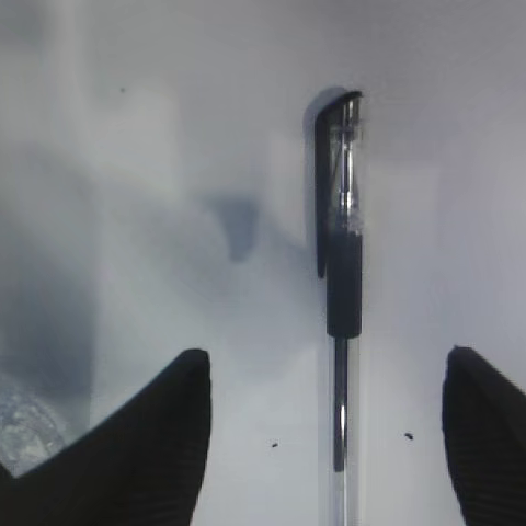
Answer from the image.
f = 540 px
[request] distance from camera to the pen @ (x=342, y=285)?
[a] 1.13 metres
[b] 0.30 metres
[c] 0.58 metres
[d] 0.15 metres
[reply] d
